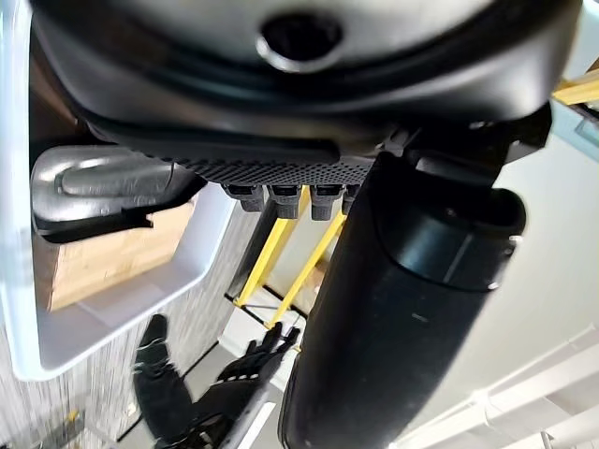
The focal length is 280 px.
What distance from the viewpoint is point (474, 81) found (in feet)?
0.16

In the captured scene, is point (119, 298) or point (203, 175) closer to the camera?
point (203, 175)

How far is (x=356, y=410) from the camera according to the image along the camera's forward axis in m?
0.08

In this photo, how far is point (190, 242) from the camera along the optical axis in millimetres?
739

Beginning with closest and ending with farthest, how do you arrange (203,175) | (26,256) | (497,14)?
1. (497,14)
2. (203,175)
3. (26,256)

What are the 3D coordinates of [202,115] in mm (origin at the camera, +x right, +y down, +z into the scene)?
(-23, -25, 58)

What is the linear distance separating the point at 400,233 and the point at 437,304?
0.067 ft

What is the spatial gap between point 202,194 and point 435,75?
0.69 meters

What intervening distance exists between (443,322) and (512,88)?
0.05 m

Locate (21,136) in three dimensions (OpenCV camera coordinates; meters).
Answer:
(-0.269, -0.094, 0.258)

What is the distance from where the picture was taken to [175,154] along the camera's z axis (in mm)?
67

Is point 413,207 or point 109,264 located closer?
point 413,207

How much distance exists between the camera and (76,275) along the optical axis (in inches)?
19.70

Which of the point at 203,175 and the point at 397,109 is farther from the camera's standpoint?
the point at 203,175

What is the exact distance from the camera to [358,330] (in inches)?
3.01

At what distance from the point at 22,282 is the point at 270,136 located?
48.2 cm

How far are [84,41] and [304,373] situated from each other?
9.7 centimetres

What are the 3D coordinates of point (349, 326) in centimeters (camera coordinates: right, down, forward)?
(1.0, 2.5, 7.8)

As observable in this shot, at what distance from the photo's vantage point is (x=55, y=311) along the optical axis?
0.49 metres

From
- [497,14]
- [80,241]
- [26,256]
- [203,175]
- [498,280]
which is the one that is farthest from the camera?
[80,241]

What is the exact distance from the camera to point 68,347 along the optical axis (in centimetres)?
46.6

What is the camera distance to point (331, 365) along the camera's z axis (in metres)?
0.08

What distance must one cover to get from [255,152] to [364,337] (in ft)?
0.18
